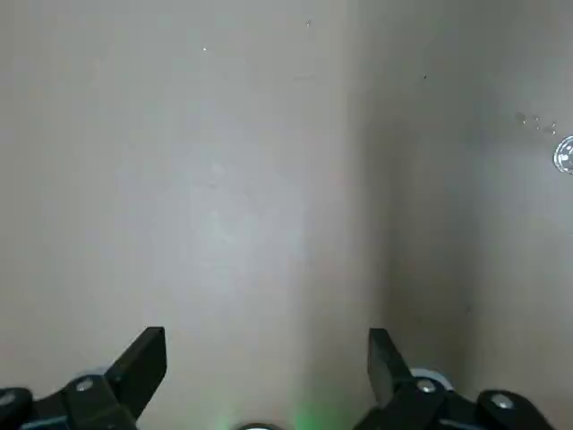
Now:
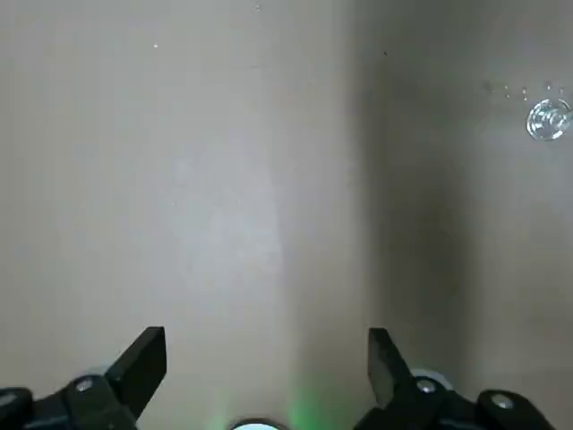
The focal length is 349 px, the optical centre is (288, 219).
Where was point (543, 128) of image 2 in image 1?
[569, 161]
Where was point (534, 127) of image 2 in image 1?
[561, 160]
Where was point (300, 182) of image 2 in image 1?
[329, 192]
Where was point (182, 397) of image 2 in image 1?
[186, 397]
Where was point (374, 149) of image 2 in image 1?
[405, 167]
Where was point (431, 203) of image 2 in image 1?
[454, 224]
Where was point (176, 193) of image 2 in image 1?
[206, 192]
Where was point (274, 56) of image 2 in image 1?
[317, 69]
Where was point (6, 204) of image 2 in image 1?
[34, 188]
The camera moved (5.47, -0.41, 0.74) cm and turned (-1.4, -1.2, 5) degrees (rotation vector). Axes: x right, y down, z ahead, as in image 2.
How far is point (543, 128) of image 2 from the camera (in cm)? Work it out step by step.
In image 1: (569, 161)
Lens distortion: small
With the camera's turn undone = (569, 161) rotated by (1.4, 1.2, -5) degrees = (576, 126)
Parallax in x = 576 − 543 = 33 px
Pixels from centre = 576 − 288 = 288 px
Depth = (focal length × move right − pixels from centre × move ahead) / parallax = (349 × 5.47 − 288 × 0.74) / 33 = (1909.03 − 213.12) / 33 = 1695.91 / 33 = 51.4 cm
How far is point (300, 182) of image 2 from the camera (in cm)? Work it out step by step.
In image 1: (329, 192)
Lens distortion: small
With the camera's turn undone = (329, 192) rotated by (1.4, 1.2, -5) degrees = (334, 180)
Parallax in x = 334 − 300 = 34 px
Pixels from centre = 334 − 288 = 46 px
Depth = (focal length × move right − pixels from centre × move ahead) / parallax = (349 × 5.47 − 46 × 0.74) / 34 = (1909.03 − 34.04) / 34 = 1874.99 / 34 = 55.1 cm
